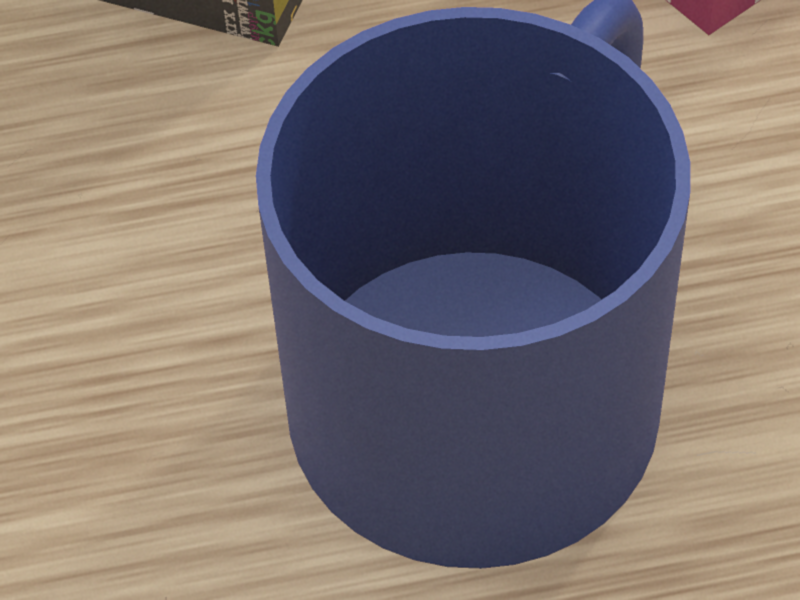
camera range to the spot at (x=460, y=145) (mm): 502
lens-to-mug at pixel (x=475, y=237) distance (mm): 532
the spot at (x=688, y=451)–the mug at pixel (x=475, y=237) distance (mm): 75
the spot at (x=158, y=178) depth estimate (mm): 559
depth to the spot at (x=226, y=14) (mm): 579
the spot at (x=346, y=255) depth (from camera) (mm): 517
